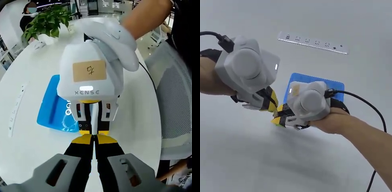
The distance between the lens and the point at (75, 94) is 6.6 cm.
Measured from the camera, the point at (43, 114) is 20.7 cm away.
For the point at (105, 77) versus the point at (54, 115), the deeper object is the point at (54, 115).
The point at (153, 112) is at a depth of 23.1 cm.
The nearer to the camera, of the point at (96, 88) and the point at (40, 87), is the point at (96, 88).
